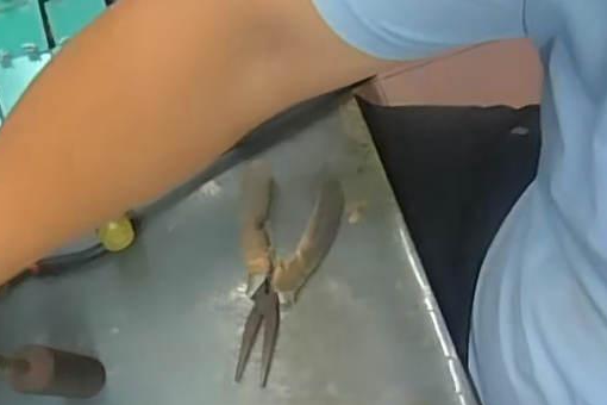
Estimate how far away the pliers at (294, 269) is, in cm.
51.2
